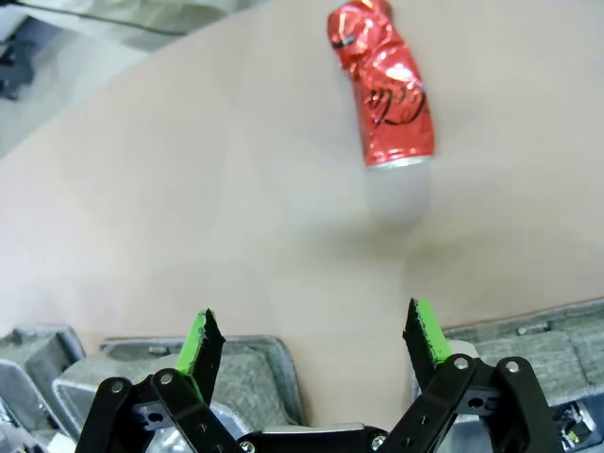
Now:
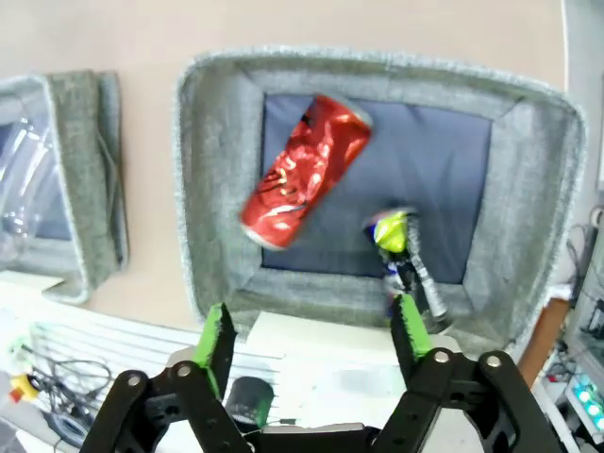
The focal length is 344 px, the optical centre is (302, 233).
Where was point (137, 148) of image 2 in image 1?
[322, 407]
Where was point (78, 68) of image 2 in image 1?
[226, 329]
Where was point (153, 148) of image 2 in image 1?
[340, 407]
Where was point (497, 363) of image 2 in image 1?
on the gripper
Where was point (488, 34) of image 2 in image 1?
out of view
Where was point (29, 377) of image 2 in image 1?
out of view
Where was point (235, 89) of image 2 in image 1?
hidden
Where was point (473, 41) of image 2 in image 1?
out of view
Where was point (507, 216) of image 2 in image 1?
out of view
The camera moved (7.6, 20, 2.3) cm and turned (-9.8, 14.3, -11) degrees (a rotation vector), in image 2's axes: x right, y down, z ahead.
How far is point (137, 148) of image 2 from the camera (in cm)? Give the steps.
Same point in image 1: (322, 407)
Lens distortion: too large to triangulate
Depth ≈ 31.2 cm
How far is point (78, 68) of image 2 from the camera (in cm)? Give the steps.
Same point in image 1: (226, 329)
Lens distortion: too large to triangulate
Depth ≈ 29.0 cm
